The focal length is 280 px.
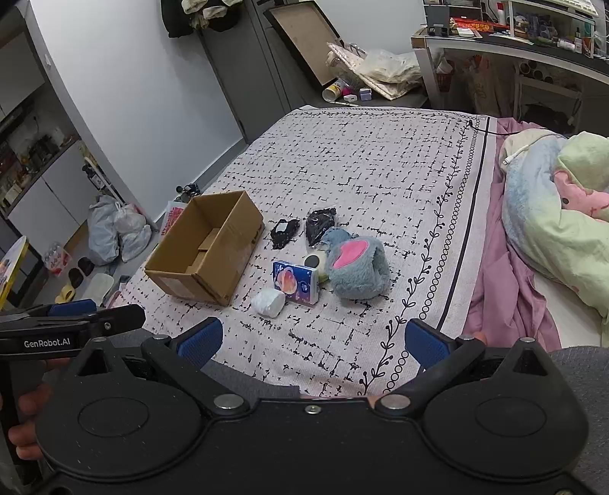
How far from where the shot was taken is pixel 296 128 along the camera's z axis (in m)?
0.832

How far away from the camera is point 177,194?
1591 millimetres

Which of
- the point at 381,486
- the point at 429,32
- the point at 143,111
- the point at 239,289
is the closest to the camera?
the point at 381,486

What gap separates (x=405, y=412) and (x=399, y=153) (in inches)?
24.61

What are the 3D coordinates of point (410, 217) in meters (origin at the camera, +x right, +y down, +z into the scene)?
(0.164, -0.057, 0.456)

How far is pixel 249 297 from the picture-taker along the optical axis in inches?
18.22

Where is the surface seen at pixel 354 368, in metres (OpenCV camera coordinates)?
(0.052, 0.148, 0.335)

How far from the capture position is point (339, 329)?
0.367 meters

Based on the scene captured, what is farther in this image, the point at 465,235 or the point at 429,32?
the point at 429,32

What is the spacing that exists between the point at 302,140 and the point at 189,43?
1327 millimetres

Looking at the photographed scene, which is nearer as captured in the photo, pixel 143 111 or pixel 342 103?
pixel 342 103

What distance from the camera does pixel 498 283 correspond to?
29.9 cm

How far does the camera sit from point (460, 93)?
0.853 m

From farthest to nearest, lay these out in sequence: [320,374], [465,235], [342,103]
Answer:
[342,103] > [465,235] > [320,374]

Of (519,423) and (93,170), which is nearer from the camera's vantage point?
(519,423)

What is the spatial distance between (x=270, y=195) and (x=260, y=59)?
3.984ft

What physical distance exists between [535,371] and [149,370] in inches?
4.74

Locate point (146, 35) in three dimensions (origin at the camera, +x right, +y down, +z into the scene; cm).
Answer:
(-93.1, -120.9, 103.2)

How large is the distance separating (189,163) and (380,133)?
4.437 ft

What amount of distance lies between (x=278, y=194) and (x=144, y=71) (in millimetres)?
1325

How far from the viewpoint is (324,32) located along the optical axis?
0.997m

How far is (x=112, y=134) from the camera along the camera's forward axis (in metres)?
1.127

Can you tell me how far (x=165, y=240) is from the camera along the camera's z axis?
0.505 meters
